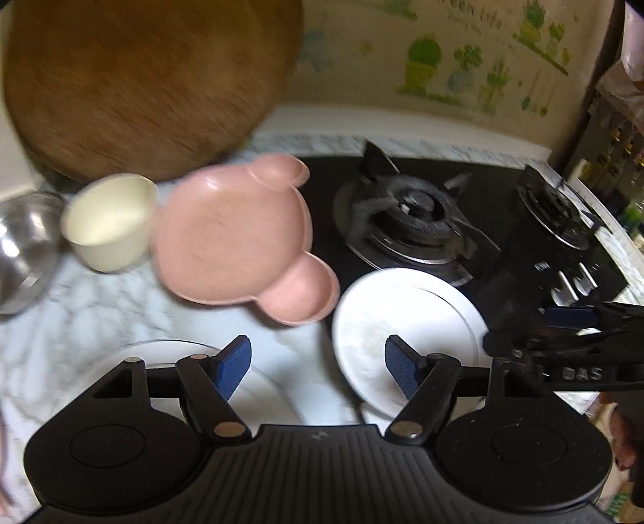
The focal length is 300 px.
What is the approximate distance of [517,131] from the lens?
641 millimetres

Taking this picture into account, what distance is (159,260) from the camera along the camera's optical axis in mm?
257

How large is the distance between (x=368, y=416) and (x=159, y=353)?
6.87 inches

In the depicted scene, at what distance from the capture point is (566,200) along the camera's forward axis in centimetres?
46.1

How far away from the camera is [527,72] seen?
49.2 centimetres

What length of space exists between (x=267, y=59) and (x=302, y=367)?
1.109 ft

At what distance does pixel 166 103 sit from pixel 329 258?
0.892 ft

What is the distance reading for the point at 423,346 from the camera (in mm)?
257

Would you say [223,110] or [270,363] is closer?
[270,363]

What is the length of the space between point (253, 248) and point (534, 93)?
0.815 m

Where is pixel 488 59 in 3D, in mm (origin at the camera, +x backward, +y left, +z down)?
(-462, -369, -455)

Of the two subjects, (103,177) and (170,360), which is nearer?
(170,360)

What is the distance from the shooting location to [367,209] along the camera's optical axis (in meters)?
0.300

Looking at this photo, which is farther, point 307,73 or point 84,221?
point 307,73

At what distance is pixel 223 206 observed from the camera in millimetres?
347

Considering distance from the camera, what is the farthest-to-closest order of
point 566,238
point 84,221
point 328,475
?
point 566,238 > point 84,221 > point 328,475

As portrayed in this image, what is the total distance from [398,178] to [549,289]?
0.899ft

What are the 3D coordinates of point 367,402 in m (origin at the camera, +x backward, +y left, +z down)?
(-0.225, -0.039, 0.108)

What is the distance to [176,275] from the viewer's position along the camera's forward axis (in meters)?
0.258

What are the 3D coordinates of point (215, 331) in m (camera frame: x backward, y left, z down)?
(-0.251, 0.091, 0.055)

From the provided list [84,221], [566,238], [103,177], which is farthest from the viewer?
[566,238]

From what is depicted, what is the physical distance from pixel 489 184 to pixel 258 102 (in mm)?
451

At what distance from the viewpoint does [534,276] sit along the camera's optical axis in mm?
354
